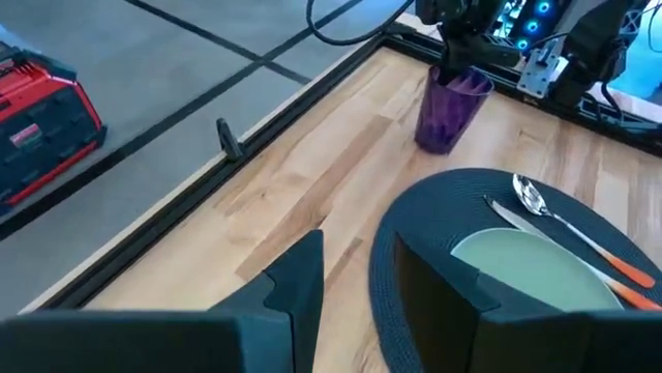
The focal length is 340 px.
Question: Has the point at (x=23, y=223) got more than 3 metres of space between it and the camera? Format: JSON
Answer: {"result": false}

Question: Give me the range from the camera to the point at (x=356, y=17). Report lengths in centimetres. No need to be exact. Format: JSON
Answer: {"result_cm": 286}

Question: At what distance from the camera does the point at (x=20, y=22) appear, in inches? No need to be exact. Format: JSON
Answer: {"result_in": 92}

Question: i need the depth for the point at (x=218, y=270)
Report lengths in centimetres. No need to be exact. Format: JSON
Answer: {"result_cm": 38}

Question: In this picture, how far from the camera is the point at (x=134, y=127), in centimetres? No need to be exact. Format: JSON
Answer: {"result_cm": 180}

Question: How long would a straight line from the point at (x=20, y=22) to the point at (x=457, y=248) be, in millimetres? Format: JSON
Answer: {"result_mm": 3273}

